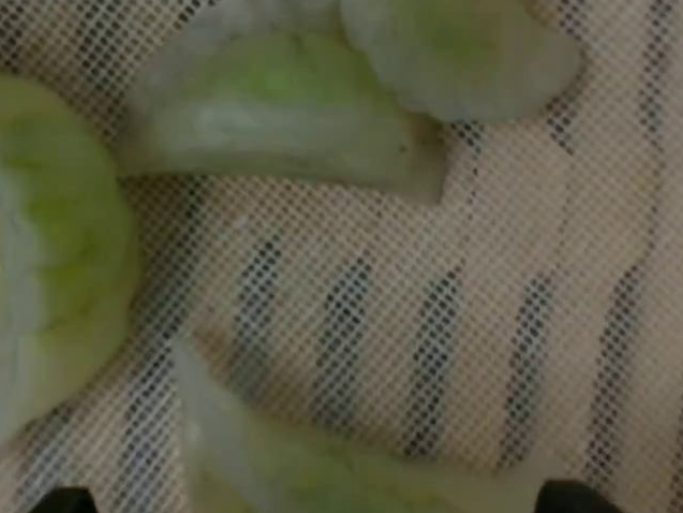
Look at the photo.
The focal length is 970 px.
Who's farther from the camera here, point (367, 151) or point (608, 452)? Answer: point (608, 452)
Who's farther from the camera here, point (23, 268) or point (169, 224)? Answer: point (169, 224)
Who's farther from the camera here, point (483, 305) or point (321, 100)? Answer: point (483, 305)
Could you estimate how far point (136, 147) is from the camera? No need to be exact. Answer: 0.13 m
